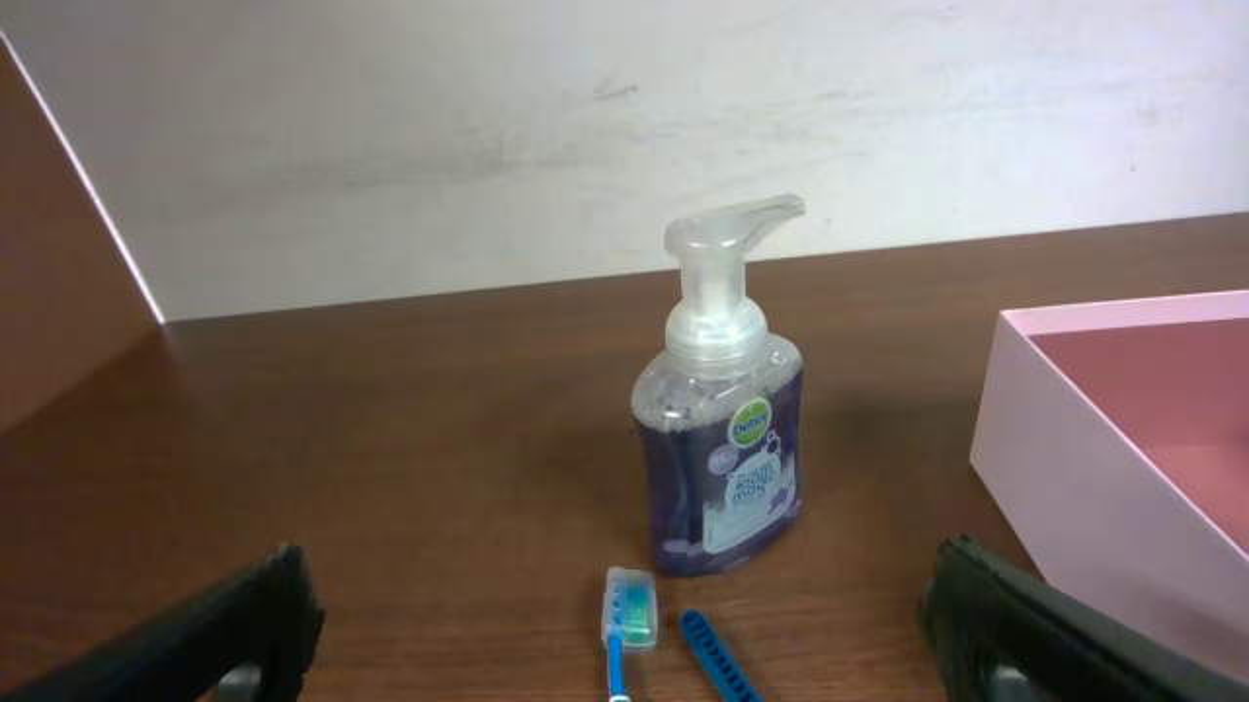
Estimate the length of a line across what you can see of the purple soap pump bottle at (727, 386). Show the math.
Physical span ~ 7.3 cm
Edges: (633, 386), (801, 386)
Span in the image = 801 - 633 = 168 px
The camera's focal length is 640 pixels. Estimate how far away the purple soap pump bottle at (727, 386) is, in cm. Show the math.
Depth = focal length * physical span / span in the image = 640 * 7.3 / 168 = 27.8 cm
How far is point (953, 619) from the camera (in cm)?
8.8
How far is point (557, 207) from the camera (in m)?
0.60
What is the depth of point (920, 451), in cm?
36.0
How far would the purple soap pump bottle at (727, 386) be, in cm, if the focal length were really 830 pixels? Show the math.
Depth = focal length * physical span / span in the image = 830 * 7.3 / 168 = 36.1 cm
